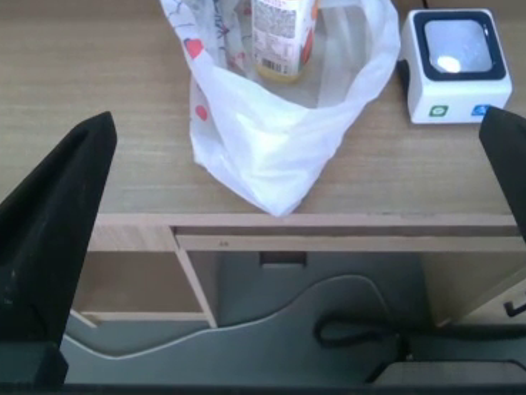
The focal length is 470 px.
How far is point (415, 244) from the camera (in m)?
0.568
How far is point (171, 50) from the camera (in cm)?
56.6
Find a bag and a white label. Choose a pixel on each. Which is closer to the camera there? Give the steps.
Bag: at (267, 126), depth ≈ 37.7 cm
White label: at (282, 16), depth ≈ 45.4 cm
Depths: 37.7 < 45.4
Answer: bag
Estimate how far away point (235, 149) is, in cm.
41.8
